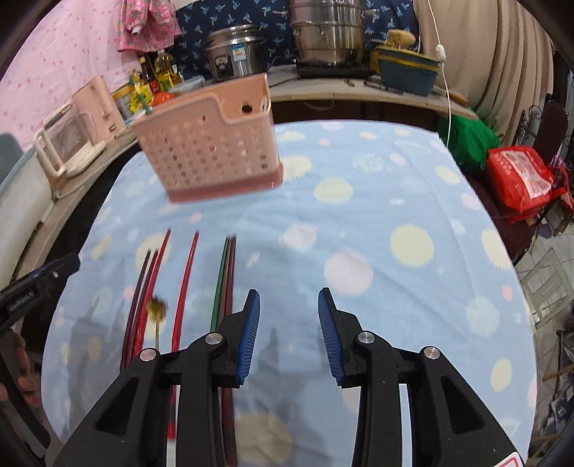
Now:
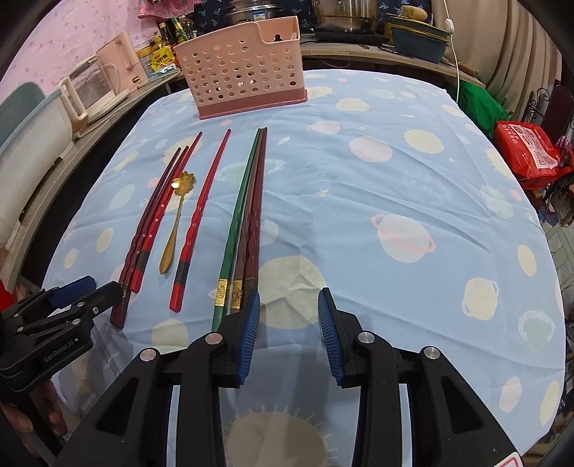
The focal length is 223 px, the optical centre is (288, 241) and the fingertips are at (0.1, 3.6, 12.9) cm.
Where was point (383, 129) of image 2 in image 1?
[367, 232]
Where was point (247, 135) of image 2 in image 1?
[216, 243]
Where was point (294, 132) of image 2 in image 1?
[265, 247]
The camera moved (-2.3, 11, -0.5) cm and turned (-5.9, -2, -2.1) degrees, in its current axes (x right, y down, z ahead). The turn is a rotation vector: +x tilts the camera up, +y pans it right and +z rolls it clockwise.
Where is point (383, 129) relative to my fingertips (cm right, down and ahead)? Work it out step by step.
Same point in image 1: (367, 232)
Lens distortion: too large to triangulate
Depth ~ 23.2 cm
Right of the camera ~ 11.8 cm
Down from the camera ~ -13.8 cm
From the fingertips = (right, down, depth) - fingertips = (11.8, -13.8, 23.2) - (0.1, 3.6, 12.9) = (11.7, -17.4, 10.3) cm
Between the fingers? no
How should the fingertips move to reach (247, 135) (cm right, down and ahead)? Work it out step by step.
Same point in image 1: (216, 243)
Lens distortion: too large to triangulate
Depth ~ 25.7 cm
Right of the camera ~ -5.2 cm
Down from the camera ~ -13.5 cm
From the fingertips = (right, down, depth) - fingertips = (-5.2, -13.5, 25.7) - (0.1, 3.6, 12.9) = (-5.3, -17.1, 12.8) cm
Between the fingers? no
